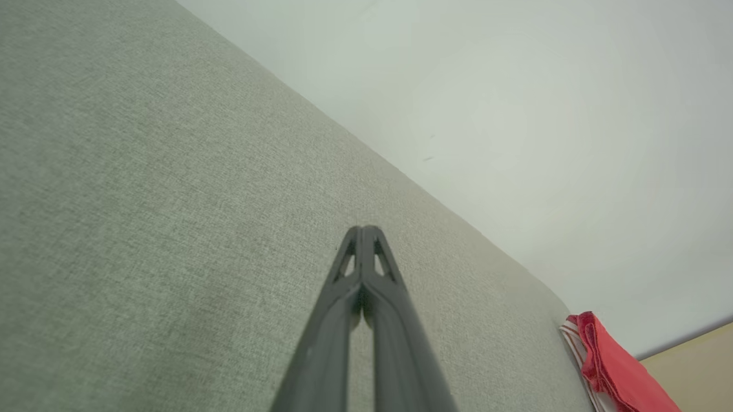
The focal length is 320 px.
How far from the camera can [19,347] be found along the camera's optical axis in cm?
9.1

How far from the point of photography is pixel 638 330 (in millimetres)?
922

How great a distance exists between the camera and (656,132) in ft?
1.866

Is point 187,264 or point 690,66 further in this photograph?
point 690,66

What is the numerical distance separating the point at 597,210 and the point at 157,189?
78.5 cm

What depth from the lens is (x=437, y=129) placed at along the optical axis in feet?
1.854

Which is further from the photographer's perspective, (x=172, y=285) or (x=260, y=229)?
(x=260, y=229)

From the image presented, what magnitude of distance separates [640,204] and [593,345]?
41.8 cm

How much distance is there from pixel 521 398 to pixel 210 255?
0.279 metres

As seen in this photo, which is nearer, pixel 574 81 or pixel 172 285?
pixel 172 285

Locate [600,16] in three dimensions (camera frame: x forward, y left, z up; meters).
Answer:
(0.465, -0.353, 0.286)

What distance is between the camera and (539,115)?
0.552 m

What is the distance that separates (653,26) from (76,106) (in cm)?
70.9

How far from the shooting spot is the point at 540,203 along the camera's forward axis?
658mm

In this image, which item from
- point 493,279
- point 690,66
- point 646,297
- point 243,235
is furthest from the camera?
point 646,297

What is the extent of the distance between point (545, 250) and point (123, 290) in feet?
2.637

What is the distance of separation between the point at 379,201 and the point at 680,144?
25.51 inches

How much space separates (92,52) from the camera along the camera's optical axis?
182 mm

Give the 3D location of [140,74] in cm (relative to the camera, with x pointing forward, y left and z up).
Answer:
(19.8, 14.9, 8.7)

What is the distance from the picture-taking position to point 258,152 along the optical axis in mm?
226

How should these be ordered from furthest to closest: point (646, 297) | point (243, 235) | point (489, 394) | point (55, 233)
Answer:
point (646, 297) → point (489, 394) → point (243, 235) → point (55, 233)

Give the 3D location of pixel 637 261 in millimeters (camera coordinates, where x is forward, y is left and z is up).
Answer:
(757, -655, -134)

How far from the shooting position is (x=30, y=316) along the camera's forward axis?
9.7cm
